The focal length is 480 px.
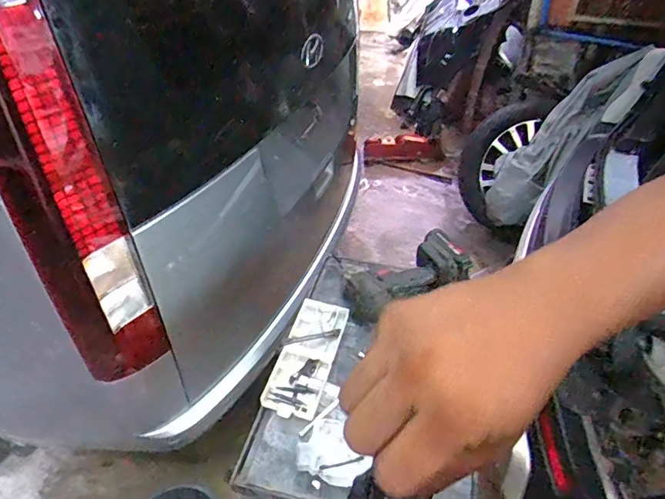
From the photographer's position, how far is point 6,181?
2.408ft

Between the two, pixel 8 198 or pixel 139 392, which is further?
pixel 139 392

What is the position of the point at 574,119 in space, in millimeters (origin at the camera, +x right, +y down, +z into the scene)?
(1186, -638, 2341)

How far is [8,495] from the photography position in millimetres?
1457

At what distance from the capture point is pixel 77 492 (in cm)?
147.2

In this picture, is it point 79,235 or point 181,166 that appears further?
point 181,166

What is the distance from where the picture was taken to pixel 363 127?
9.500ft

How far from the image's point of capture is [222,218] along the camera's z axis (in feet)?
4.926

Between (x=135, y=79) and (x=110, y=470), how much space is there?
1201mm

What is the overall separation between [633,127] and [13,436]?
2236mm

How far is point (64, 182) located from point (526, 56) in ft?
7.570

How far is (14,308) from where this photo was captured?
3.101 feet

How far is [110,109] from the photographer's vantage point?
126.6 centimetres

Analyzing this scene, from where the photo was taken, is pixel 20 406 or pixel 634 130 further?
pixel 634 130

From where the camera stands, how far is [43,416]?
3.898 feet

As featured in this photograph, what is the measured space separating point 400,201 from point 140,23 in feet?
5.606

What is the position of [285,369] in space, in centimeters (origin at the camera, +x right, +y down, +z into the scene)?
(-7.8, 19.8, 78.7)

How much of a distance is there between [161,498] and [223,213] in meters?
0.811

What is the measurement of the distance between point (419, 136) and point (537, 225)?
1.179 m

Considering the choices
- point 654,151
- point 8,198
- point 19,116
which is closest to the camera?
point 19,116

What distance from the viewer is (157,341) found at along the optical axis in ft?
3.334

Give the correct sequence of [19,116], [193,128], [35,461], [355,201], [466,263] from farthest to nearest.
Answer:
[355,201], [35,461], [193,128], [466,263], [19,116]

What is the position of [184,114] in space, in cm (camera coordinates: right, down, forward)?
(-40.9, -37.4, 132.5)
